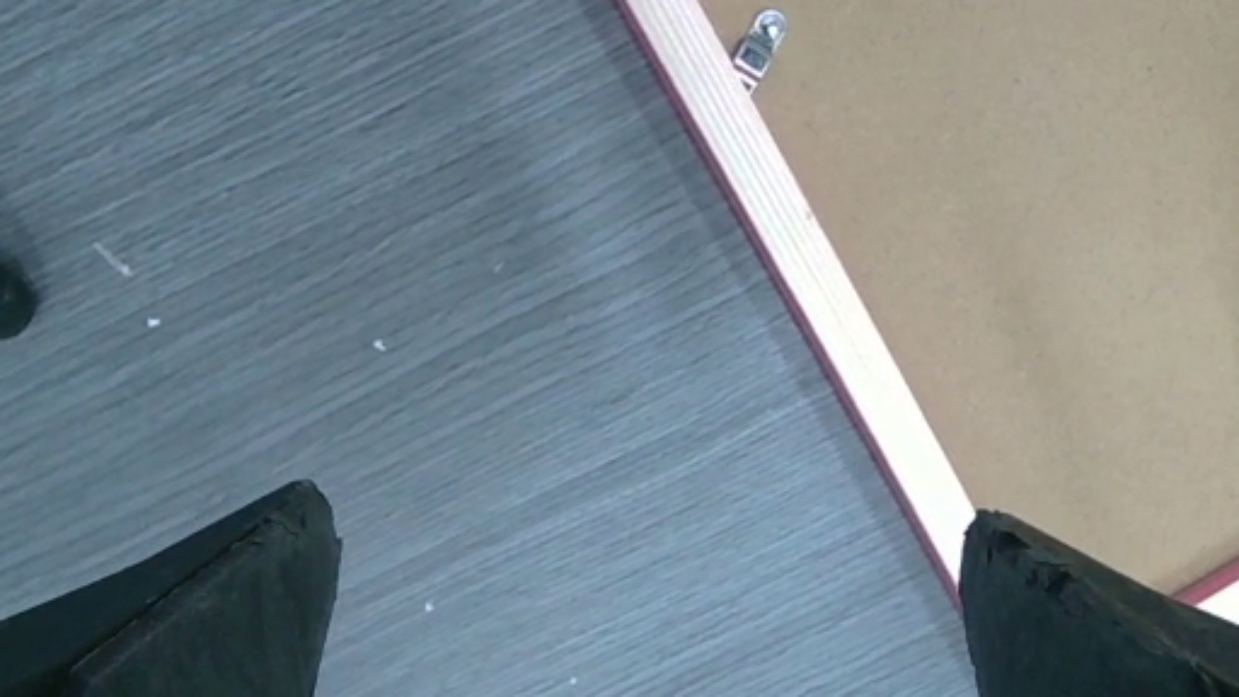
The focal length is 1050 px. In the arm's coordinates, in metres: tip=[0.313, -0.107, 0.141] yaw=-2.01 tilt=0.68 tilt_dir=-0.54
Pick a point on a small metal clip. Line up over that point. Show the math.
Small metal clip: pixel (761, 42)
Where the gripper would land: (615, 370)
Offset right in the image: about 0.036 m
Offset up in the image: about 0.082 m
Image right, in the arm's axes = (cos(yaw), sin(yaw)) = (cos(-2.01), sin(-2.01)) = (-0.425, -0.905)
Image up, in the arm's axes = (-sin(yaw), cos(yaw)) = (0.905, -0.425)
Move = offset right * image right + offset up * image up = 0.036 * (-0.425, -0.905) + 0.082 * (0.905, -0.425) = (0.059, -0.067) m
Target = tip + move = (0.313, -0.107) + (0.059, -0.067) = (0.372, -0.174) m
Length of the move = sqrt(0.059^2 + (-0.067)^2) = 0.089 m
Lined up before the move (within 0.02 m)? 0.089 >= 0.02, so no
